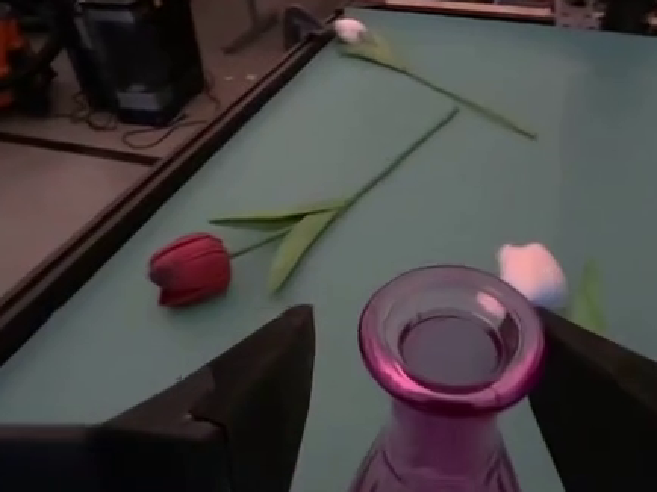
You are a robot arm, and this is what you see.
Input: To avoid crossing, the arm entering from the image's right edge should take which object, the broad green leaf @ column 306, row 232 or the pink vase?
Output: The pink vase
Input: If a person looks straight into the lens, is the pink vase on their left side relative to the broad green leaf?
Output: Yes
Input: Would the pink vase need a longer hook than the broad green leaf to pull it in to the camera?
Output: No
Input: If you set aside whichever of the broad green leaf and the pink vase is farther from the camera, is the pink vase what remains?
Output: Yes
